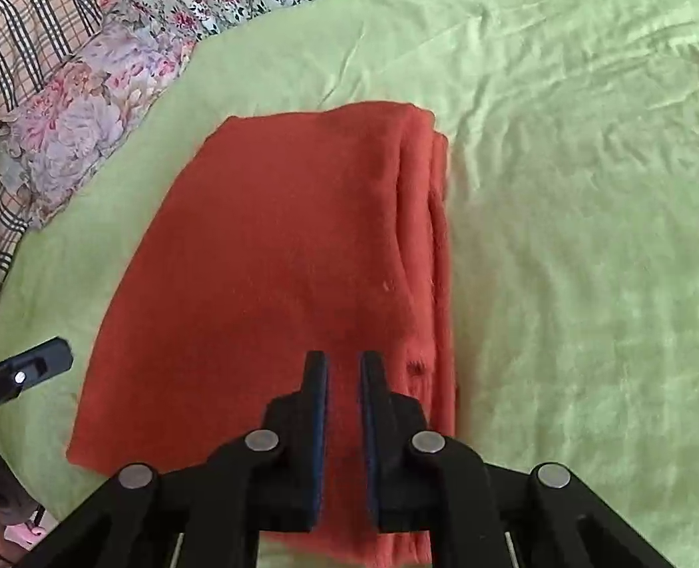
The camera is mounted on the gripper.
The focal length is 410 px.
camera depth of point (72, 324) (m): 0.328
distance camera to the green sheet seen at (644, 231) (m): 0.154
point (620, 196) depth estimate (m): 0.172
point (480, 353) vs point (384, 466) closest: point (384, 466)
